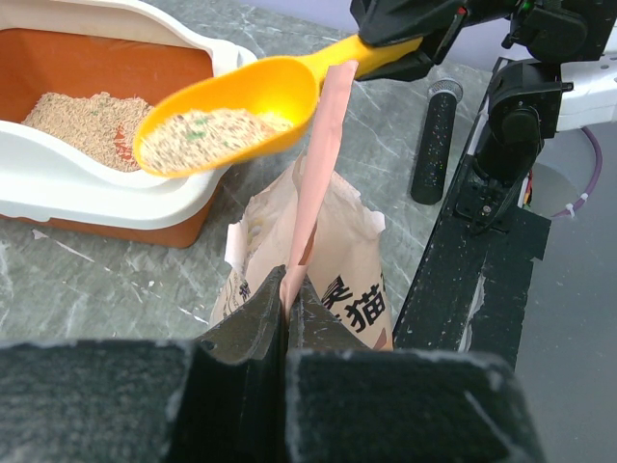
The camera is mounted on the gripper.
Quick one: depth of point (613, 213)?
47.5 cm
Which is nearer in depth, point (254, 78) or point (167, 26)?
point (254, 78)
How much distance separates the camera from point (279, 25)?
72.5 cm
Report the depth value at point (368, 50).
26.2 cm
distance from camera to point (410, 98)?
60.5 cm
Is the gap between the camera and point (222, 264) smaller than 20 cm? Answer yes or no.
no
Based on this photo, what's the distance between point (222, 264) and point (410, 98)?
40.4 cm
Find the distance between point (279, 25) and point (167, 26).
34.4 cm
